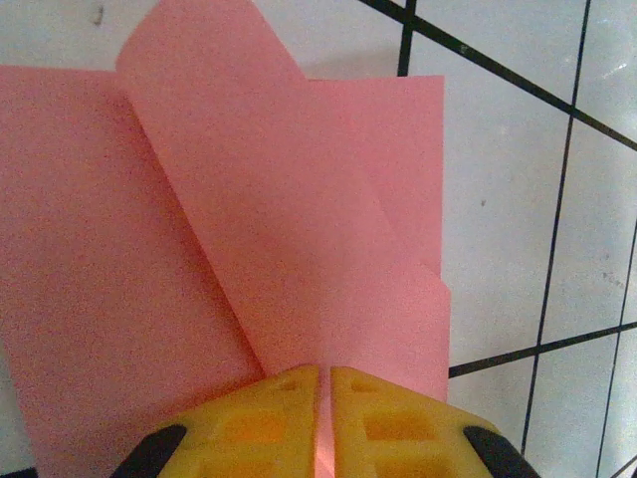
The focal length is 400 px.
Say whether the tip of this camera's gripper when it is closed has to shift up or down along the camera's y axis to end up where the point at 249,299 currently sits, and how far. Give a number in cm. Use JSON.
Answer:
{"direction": "up", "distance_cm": 2.2}

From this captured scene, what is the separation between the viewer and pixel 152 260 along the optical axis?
70 mm

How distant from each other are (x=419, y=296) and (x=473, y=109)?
0.199 feet

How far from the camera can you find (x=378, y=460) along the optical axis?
2.21 inches

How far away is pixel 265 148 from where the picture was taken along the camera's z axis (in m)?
0.08

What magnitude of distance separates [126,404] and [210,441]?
2.1 centimetres

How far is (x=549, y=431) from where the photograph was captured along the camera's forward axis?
0.18 meters

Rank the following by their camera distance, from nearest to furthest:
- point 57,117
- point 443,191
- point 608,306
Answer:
1. point 57,117
2. point 443,191
3. point 608,306

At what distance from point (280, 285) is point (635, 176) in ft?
0.73

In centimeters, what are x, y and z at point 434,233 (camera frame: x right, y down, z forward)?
(3.3, -0.2, 11.2)

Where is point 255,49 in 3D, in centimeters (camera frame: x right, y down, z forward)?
(-1.2, -3.6, 7.4)

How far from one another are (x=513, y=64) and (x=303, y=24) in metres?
0.08

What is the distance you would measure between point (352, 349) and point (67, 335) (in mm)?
61

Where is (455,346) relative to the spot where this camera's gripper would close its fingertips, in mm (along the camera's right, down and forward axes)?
(44, 1, 36)

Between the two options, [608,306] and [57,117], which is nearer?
[57,117]

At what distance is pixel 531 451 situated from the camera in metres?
0.17

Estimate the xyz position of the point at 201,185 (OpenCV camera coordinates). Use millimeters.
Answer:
(-21, -10, 72)

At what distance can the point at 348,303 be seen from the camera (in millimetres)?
94

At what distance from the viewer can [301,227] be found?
0.09m

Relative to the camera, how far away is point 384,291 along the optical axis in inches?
3.92

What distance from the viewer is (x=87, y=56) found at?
6.2 cm

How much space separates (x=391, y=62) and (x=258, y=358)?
78 mm

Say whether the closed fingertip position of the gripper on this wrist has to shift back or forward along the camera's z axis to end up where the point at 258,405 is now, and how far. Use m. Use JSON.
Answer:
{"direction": "back", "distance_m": 0.023}

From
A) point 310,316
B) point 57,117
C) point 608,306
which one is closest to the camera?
point 57,117

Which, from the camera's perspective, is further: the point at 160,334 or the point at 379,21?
the point at 379,21

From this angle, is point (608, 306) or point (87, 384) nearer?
point (87, 384)

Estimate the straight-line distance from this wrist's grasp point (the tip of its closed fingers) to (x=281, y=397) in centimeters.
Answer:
2.2
